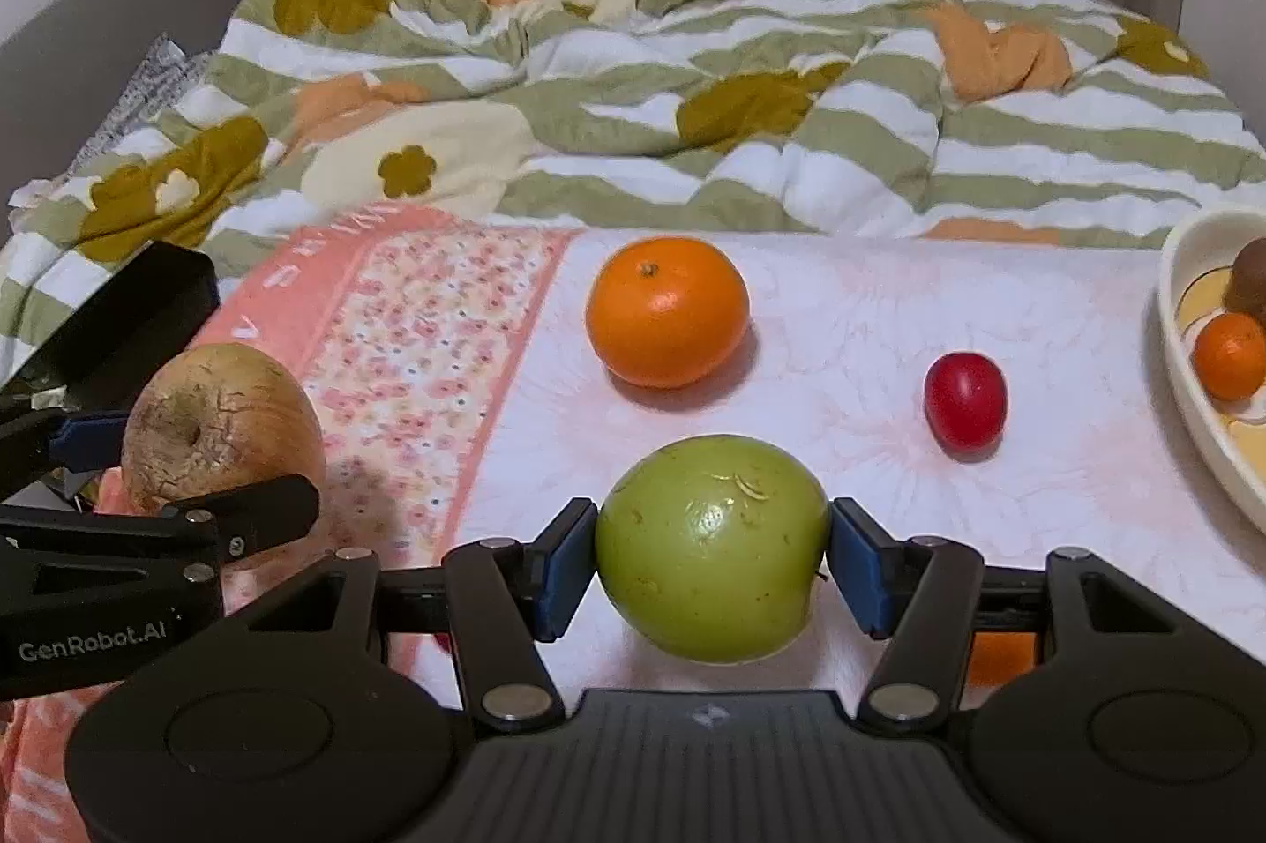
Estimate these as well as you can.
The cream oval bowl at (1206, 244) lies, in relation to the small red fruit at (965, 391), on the right side of it in the image.
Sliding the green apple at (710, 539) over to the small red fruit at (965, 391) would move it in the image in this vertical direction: up.
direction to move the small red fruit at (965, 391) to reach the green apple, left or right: left
